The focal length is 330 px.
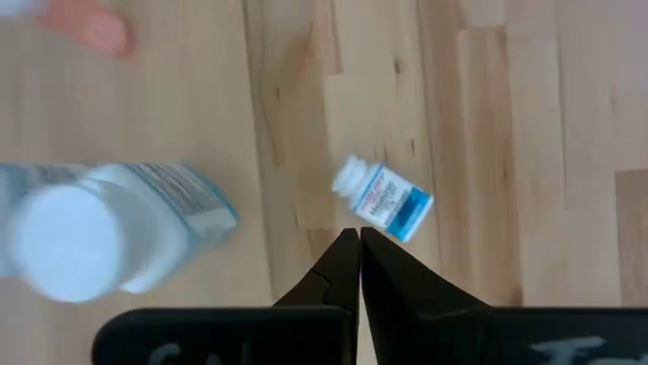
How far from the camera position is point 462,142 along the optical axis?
314 mm

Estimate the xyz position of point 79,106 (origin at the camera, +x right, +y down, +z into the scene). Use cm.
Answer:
(-14.6, -4.6, 19.1)

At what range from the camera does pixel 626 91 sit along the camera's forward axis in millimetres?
297

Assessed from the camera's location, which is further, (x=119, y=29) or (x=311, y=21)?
(x=311, y=21)

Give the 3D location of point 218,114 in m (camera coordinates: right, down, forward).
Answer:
(-0.062, -0.041, 0.185)

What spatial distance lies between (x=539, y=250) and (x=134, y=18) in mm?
375

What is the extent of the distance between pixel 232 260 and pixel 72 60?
15.0 cm

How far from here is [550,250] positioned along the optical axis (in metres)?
0.312

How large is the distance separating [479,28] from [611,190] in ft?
0.639

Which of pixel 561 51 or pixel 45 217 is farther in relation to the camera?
pixel 561 51

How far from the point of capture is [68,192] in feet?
0.352

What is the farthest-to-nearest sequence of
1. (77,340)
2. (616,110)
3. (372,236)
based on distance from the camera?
(616,110), (77,340), (372,236)

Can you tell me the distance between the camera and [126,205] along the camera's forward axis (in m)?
0.117

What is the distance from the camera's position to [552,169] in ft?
1.009

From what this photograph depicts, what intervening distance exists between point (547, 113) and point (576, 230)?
0.377ft

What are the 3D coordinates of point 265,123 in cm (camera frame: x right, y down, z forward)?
(-6.2, -6.3, 33.2)

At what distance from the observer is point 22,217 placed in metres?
0.109

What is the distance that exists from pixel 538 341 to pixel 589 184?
1.151 ft

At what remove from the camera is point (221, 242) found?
188 millimetres

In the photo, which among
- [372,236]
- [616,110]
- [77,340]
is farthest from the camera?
[616,110]

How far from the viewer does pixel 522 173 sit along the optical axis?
310mm

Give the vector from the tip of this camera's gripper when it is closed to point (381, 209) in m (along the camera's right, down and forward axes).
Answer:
(0.037, 0.001, 0.177)

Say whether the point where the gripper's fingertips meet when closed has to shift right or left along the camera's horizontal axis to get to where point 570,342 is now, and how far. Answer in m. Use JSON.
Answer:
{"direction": "right", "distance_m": 0.017}

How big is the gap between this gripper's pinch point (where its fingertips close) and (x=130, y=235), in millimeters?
77

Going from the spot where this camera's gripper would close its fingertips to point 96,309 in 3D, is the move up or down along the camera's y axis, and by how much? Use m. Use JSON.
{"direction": "down", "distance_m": 0.056}

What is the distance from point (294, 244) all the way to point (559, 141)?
274mm
